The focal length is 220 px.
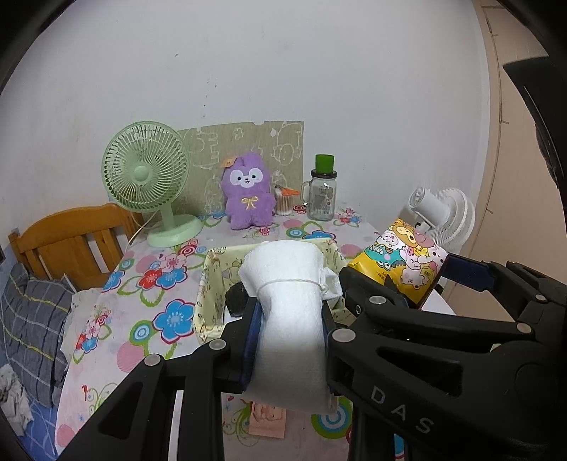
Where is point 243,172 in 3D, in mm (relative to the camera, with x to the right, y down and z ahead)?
(-116, -207, 573)

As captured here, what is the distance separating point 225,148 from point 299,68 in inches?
13.48

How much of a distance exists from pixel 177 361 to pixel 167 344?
27.0 centimetres

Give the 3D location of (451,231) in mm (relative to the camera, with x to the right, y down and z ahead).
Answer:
(594, -60, 616)

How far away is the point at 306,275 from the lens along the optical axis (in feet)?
0.343

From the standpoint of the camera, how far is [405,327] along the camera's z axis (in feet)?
0.205

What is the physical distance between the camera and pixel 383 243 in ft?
0.426

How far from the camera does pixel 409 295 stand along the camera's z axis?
110mm

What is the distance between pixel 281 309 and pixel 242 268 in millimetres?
43

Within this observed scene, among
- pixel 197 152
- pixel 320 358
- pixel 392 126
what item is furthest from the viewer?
pixel 392 126

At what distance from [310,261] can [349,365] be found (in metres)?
0.062

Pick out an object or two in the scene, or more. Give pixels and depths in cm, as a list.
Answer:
- white towel roll (289, 304): 9.2 cm

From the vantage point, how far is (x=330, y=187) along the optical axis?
57.8cm

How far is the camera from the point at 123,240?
644 mm

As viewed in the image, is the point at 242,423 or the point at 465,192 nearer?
the point at 242,423

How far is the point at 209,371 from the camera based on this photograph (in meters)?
0.062

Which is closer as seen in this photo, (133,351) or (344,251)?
(133,351)

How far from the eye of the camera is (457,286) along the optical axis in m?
1.080
